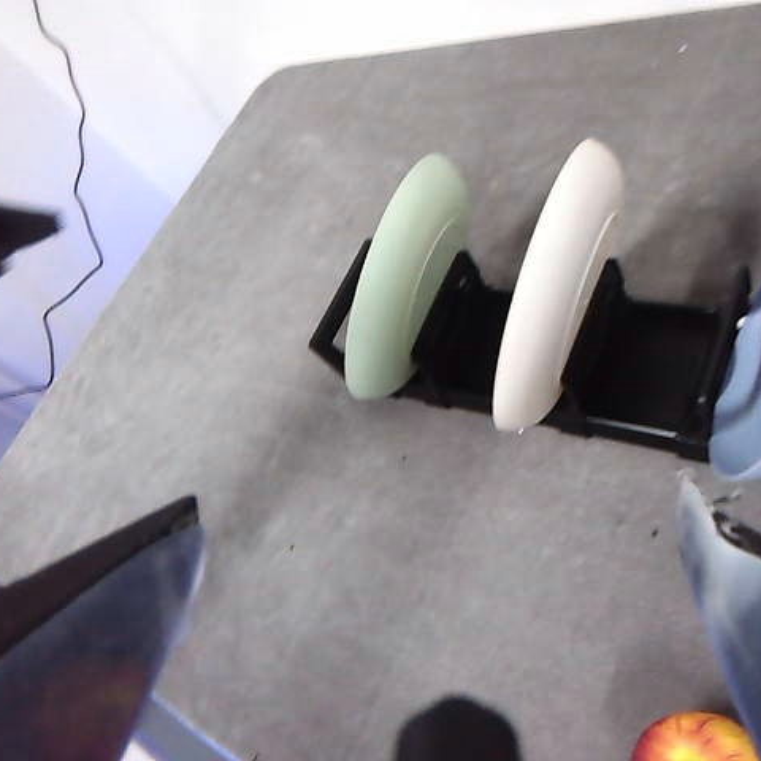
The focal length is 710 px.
Query: With x increasing rightward, is the step dx from the apple to the image centre positive?
Result: No.
Query: Which half of the picture (right or left) would you mask so that the apple disappears?
Result: Right.
